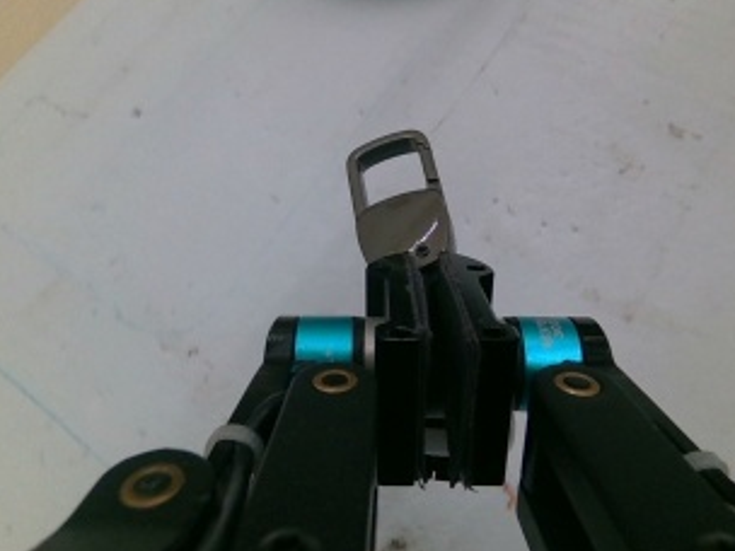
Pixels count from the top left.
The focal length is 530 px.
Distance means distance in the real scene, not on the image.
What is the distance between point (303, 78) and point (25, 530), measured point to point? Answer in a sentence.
It comes to 25.5 cm.
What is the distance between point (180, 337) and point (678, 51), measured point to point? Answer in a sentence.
It comes to 29.0 cm.
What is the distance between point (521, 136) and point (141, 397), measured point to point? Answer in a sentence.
It comes to 22.2 cm.
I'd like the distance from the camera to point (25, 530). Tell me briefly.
Close to 23.0 cm.
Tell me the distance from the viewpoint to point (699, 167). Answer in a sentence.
The depth is 24.7 cm.
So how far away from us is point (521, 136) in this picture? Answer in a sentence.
The depth is 26.3 cm.
